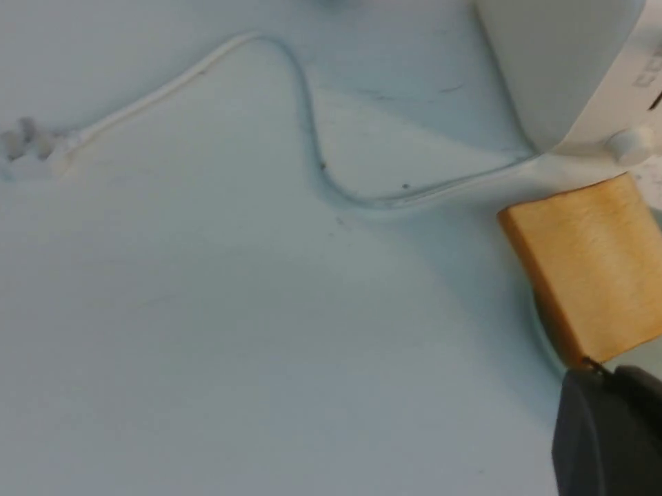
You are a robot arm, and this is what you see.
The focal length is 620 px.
What is the depth value of the spot at pixel <532, 382>? Tell me briefly. Somewhere near 0.387m.
What is the depth value of the spot at pixel <403, 416>? Tell me briefly. Somewhere near 0.361m.
What is the depth value of the spot at pixel <429, 77>? Tell me briefly. Somewhere near 0.519m.
What is the depth value of the spot at pixel <36, 135>? Tell me briefly. Somewhere near 0.389m.
What is the depth value of the spot at pixel <539, 311>? Tell me briefly. Somewhere near 0.402m.
